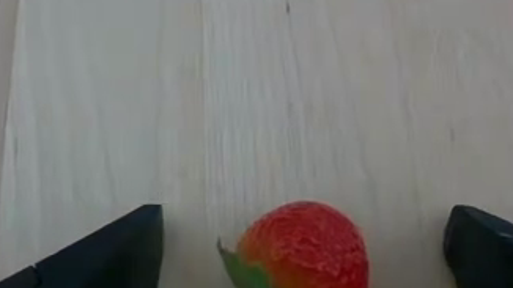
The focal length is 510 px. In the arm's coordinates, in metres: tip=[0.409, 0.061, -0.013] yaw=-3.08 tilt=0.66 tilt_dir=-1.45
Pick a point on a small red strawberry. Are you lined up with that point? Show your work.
Small red strawberry: pixel (302, 265)
Where the gripper would land if it went straight down: (311, 229)
Offset right in the picture ≈ -0.002 m
Offset up in the picture ≈ -0.008 m
Picture right, in the arm's axes = (cos(yaw), sin(yaw)) = (cos(-3.08), sin(-3.08)) = (-0.998, -0.062)
Picture up, in the arm's axes = (-sin(yaw), cos(yaw)) = (0.062, -0.998)
Move = offset right × picture right + offset up × picture up = -0.002 × (-0.998, -0.062) + (-0.008) × (0.062, -0.998) = (0.002, 0.008) m
New position = tip + move = (0.409, 0.061) + (0.002, 0.008) = (0.411, 0.069) m
Length of the move = √(0.002² + 0.008²) = 0.008 m
Lined up (within 0.02 m)? 0.008 < 0.02, so yes
